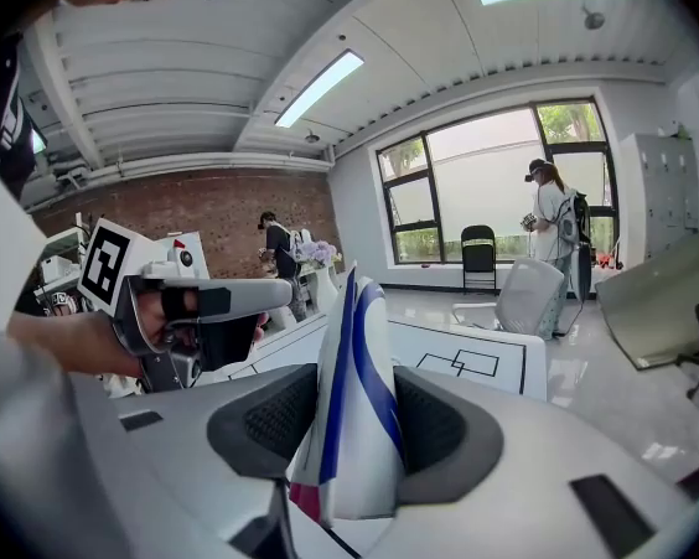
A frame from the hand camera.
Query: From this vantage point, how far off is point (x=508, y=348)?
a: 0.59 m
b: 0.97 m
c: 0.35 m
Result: c
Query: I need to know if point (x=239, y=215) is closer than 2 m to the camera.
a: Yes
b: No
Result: b
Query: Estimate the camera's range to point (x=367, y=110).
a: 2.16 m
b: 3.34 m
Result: a
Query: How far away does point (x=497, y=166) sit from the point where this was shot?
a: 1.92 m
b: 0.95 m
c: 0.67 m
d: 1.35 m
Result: a
